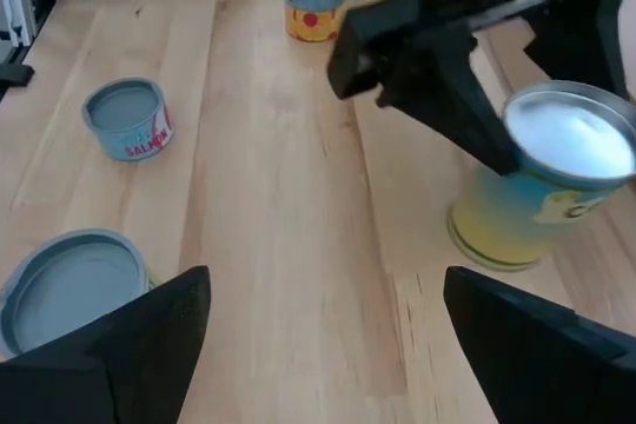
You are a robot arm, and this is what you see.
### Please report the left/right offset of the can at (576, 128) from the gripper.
right 12.7cm

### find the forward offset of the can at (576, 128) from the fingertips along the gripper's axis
9.5cm

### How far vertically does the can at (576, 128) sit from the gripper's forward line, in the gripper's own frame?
up 3.0cm

